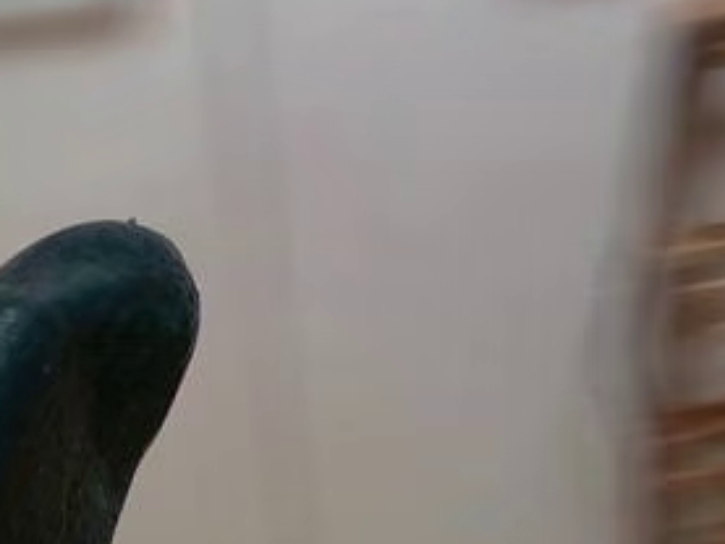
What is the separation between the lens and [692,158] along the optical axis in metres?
0.74

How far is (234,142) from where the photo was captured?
67.8 cm

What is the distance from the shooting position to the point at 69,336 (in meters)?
0.08

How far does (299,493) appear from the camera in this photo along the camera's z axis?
840 millimetres

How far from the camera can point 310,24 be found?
0.65 meters

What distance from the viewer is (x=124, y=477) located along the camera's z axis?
95 millimetres

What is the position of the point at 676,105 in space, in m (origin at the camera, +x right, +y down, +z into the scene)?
(0.218, -0.115, 0.719)

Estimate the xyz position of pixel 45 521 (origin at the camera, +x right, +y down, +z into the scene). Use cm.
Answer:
(-2.2, 1.7, 7.7)

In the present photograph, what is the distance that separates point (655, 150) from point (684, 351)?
18.3cm

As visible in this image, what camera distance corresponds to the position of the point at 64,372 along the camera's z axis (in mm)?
78

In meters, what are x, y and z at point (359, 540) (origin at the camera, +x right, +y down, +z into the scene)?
(-0.002, 0.214, 0.877)

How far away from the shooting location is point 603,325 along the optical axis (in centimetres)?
81.5

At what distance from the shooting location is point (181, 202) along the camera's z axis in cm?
69.3

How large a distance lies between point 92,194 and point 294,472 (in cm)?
27.8
